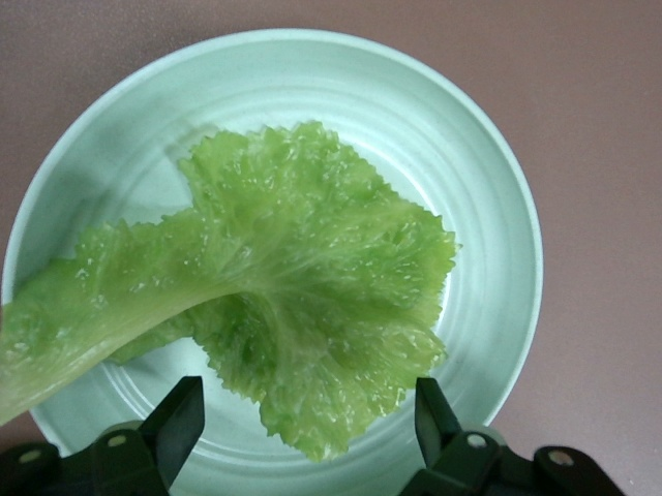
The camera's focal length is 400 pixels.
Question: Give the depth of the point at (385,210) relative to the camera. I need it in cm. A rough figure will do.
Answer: 15 cm

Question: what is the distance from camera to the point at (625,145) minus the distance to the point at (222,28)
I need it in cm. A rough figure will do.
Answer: 5 cm

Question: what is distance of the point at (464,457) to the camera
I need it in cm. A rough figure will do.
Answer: 10 cm

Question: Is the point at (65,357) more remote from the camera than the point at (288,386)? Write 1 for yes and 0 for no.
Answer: 0

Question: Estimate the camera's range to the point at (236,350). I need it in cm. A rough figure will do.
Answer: 16 cm

